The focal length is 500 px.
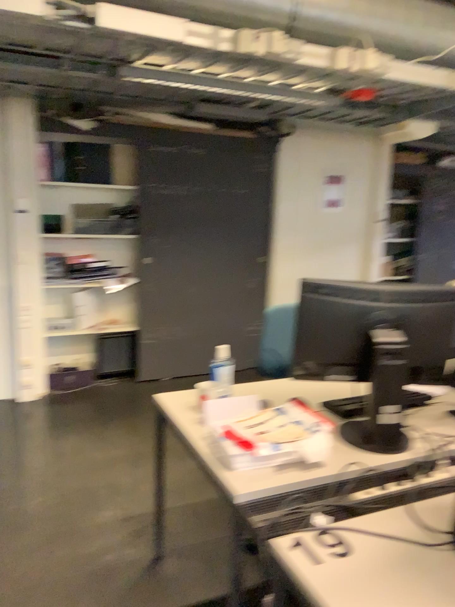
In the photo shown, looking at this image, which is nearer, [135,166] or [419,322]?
[419,322]

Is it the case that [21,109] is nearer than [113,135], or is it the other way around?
[21,109]

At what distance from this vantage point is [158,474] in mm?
2209

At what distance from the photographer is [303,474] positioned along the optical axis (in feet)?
4.87

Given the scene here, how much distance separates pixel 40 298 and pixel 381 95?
113 inches

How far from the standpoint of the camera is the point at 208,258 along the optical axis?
4453 mm

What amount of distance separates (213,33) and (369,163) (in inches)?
128

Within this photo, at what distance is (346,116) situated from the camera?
333 cm

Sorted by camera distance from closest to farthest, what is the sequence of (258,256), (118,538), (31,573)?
1. (31,573)
2. (118,538)
3. (258,256)

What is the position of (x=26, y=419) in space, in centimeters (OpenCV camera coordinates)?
(-140, 82, 349)

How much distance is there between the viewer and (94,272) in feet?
13.8

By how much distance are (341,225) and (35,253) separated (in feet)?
9.26

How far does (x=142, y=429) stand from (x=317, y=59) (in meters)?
2.49

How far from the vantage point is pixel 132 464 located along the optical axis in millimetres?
2938

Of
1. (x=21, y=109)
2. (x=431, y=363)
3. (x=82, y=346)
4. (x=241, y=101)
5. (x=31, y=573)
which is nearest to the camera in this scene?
(x=431, y=363)

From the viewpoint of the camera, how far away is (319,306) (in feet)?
5.51

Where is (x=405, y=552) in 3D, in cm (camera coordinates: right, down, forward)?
(40, 57, 115)

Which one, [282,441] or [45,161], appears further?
[45,161]

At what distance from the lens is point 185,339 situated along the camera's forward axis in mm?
4484

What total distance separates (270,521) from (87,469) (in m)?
1.84

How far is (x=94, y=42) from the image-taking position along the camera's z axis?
2092 mm

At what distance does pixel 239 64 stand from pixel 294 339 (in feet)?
4.36

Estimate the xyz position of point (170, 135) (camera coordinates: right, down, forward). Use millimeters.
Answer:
(-477, -1373, 4156)
